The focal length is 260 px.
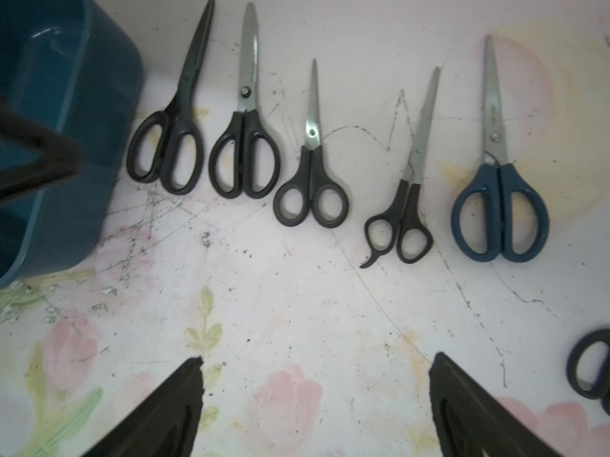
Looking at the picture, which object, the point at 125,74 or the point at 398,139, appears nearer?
the point at 398,139

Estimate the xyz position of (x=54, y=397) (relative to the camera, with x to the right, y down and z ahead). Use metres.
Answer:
(-0.240, 0.151, 0.257)

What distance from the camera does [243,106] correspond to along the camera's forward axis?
0.235m

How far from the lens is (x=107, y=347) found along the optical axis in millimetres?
250

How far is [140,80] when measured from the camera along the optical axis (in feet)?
0.822

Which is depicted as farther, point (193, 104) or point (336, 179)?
point (193, 104)

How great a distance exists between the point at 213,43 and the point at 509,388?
37.4cm

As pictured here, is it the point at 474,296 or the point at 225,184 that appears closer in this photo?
the point at 474,296

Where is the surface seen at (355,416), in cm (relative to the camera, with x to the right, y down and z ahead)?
(4.2, 14.5, 21.3)

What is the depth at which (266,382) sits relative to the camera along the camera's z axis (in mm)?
225

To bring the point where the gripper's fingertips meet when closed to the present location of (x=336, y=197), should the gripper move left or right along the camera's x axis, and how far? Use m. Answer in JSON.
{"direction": "right", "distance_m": 0.024}

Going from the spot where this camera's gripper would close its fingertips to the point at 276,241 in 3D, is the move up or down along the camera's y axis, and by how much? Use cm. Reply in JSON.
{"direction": "up", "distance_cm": 3.9}

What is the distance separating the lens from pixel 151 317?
0.800ft

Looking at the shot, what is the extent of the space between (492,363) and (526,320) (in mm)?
40

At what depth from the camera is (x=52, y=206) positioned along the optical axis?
204 mm

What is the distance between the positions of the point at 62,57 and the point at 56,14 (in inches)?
1.46

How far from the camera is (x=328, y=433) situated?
216mm

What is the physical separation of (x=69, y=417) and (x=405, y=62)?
17.03 inches

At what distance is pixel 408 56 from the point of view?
0.701 ft

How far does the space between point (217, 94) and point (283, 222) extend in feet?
0.427

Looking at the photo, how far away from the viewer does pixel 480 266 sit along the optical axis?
0.656 feet

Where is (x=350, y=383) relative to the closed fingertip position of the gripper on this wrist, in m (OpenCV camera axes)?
(0.034, 0.071, 0.118)

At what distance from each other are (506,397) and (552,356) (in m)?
0.045

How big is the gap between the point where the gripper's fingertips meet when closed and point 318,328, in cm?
12.7

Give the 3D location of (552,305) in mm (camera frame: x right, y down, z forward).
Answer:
(190, 55, 191)
